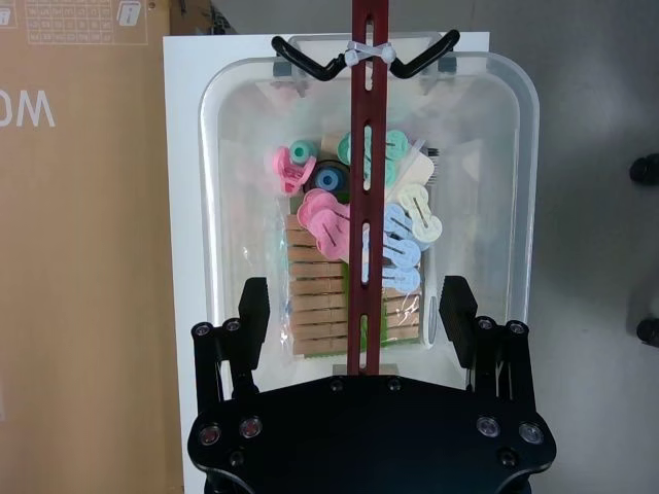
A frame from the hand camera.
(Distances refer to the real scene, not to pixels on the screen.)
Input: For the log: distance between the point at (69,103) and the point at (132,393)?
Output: 334 millimeters
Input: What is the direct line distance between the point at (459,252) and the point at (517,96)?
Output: 176 millimeters
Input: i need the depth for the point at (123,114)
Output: 423 millimeters
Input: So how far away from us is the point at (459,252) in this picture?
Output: 383 millimeters
